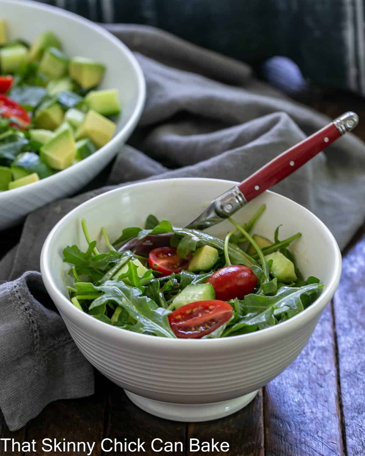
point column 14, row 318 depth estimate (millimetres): 515
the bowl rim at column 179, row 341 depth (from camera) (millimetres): 434
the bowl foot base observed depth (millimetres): 496
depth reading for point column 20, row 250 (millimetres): 587
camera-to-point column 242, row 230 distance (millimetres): 544
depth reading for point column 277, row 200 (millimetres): 553
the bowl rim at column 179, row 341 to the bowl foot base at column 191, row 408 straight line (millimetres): 75
